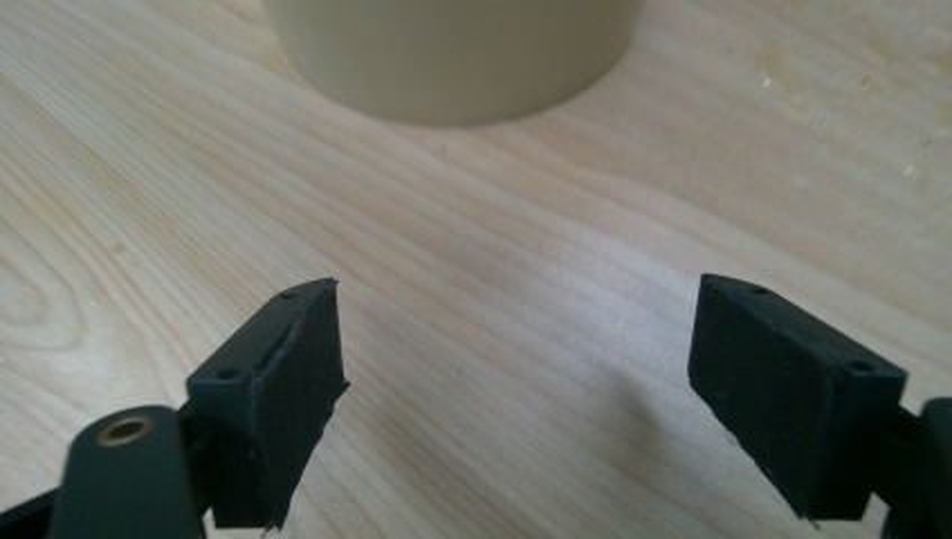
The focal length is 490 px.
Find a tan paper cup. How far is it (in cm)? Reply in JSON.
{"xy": [420, 61], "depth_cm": 13.1}
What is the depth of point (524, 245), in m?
0.13
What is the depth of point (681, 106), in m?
0.16
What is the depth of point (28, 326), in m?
0.12
